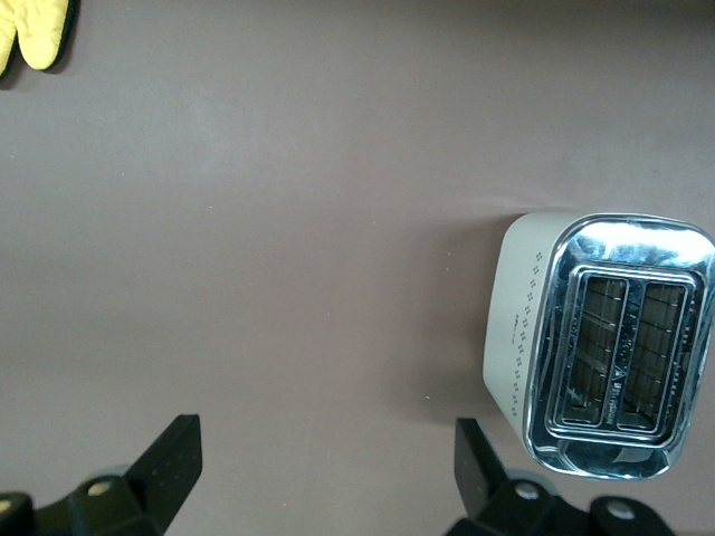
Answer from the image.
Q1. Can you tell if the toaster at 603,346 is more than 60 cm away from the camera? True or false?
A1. False.

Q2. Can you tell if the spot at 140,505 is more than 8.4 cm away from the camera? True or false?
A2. True.

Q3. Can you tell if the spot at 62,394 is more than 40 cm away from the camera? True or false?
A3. True.

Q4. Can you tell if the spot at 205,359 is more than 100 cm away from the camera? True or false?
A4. False.

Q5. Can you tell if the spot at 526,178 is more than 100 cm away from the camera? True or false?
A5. False.

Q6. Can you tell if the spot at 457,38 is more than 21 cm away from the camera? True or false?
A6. True.

